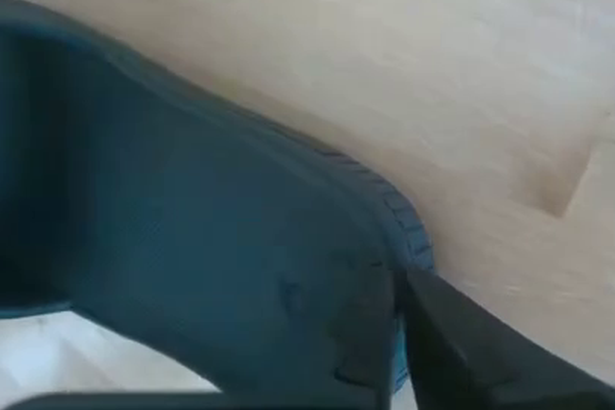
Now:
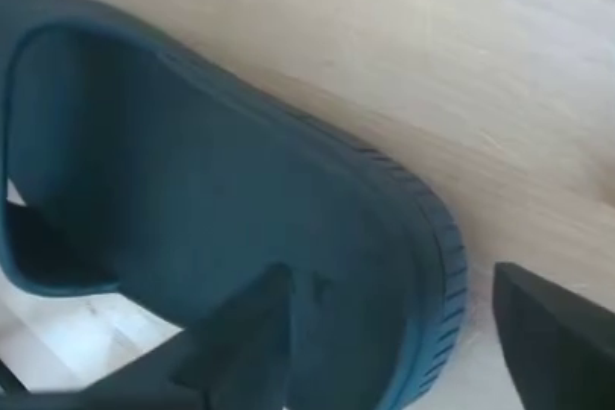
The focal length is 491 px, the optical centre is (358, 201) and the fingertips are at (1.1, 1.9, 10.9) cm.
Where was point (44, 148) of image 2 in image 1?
out of view
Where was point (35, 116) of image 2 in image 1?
out of view
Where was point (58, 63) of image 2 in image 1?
out of view
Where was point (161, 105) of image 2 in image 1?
[108, 111]
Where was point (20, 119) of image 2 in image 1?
out of view
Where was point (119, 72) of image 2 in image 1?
[63, 76]
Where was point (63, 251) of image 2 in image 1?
[6, 270]
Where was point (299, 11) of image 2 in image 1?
[247, 17]
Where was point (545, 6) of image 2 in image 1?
[480, 17]
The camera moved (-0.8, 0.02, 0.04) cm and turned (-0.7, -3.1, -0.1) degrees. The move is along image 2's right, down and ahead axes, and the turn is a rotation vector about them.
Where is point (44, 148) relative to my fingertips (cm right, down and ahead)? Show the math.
Same point in image 1: out of view, so can't triangulate
Depth ≈ 21.8 cm
Right of the camera ≈ -14.1 cm
Down from the camera ≈ -2.4 cm
From the fingertips = (right, down, depth) - fingertips = (-14.1, -2.4, 21.8) - (1.1, 1.9, 10.9) = (-15.2, -4.3, 10.9) cm
Between the fingers? no
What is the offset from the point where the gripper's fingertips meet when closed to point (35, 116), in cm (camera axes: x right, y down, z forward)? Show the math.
Same point in image 1: out of view, so can't triangulate
Depth ≈ 21.7 cm
Right of the camera ≈ -14.5 cm
Down from the camera ≈ -3.8 cm
From the fingertips = (right, down, depth) - fingertips = (-14.5, -3.8, 21.7) - (1.1, 1.9, 10.9) = (-15.6, -5.7, 10.8) cm
Between the fingers? no
